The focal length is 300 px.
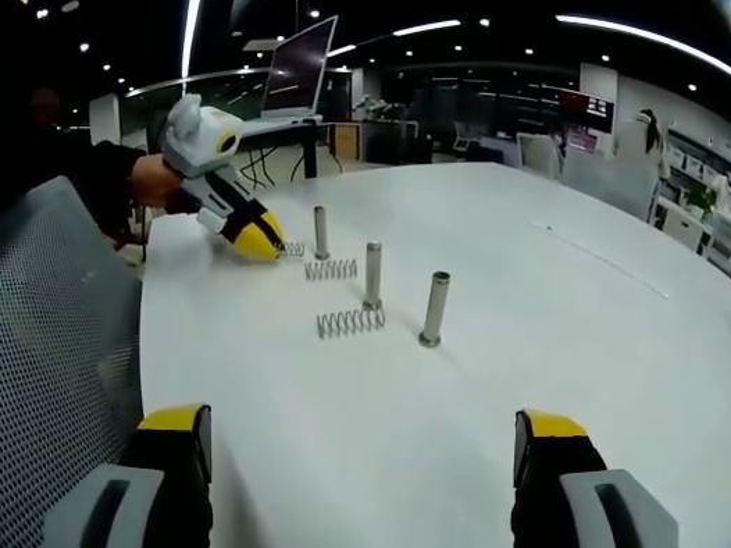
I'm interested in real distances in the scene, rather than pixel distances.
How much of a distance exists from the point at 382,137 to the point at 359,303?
5.011 m

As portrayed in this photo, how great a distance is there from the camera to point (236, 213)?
0.287m

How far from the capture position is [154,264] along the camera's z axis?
0.320 metres

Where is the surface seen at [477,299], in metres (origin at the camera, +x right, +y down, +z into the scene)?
(0.106, 0.024, 0.263)

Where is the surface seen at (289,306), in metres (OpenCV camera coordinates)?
(-0.066, 0.028, 0.251)

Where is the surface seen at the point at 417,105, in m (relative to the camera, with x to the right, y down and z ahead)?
(0.932, -2.980, 4.536)

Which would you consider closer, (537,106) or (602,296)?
(602,296)

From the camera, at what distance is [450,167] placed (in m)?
0.875

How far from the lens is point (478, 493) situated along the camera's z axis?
0.114 metres

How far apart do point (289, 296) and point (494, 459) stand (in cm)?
21.2

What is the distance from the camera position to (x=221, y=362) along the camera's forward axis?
192mm

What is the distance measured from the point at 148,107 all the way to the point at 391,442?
6.072 meters

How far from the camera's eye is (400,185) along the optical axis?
628mm

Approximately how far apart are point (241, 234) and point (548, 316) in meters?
0.315

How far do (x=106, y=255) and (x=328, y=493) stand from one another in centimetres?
33.1

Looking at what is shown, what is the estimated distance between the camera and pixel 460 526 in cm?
9.9

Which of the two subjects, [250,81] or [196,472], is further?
[250,81]

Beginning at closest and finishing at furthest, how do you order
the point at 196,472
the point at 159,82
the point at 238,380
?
the point at 196,472 < the point at 238,380 < the point at 159,82

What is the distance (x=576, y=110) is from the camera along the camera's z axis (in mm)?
2283

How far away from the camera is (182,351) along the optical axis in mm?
197

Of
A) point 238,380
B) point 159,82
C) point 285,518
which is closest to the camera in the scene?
point 285,518

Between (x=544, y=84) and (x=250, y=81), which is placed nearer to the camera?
(x=544, y=84)

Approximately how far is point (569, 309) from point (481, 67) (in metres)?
5.174
